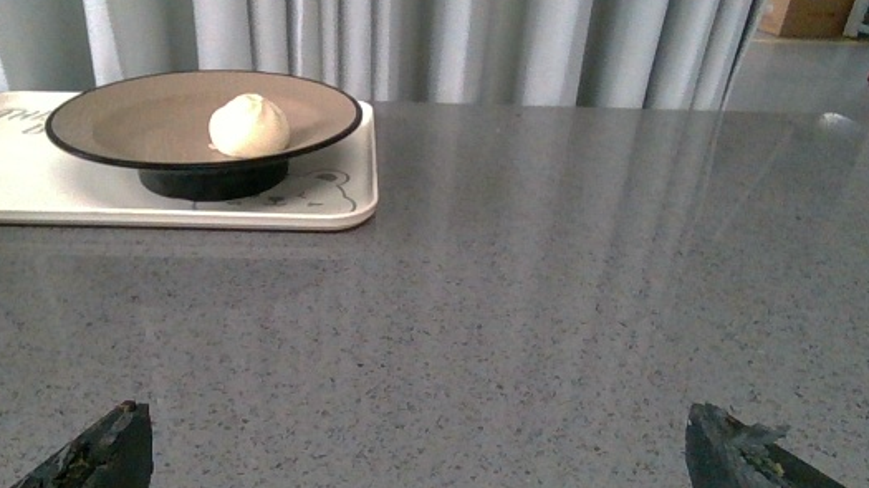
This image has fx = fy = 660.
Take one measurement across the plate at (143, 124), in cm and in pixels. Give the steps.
True span ≈ 19.9 cm
Edges: (47, 135), (346, 135)
Span in pixels = 346 − 47 = 299 px
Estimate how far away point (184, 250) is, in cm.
41.1
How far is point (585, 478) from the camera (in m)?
0.255
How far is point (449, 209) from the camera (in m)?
0.473
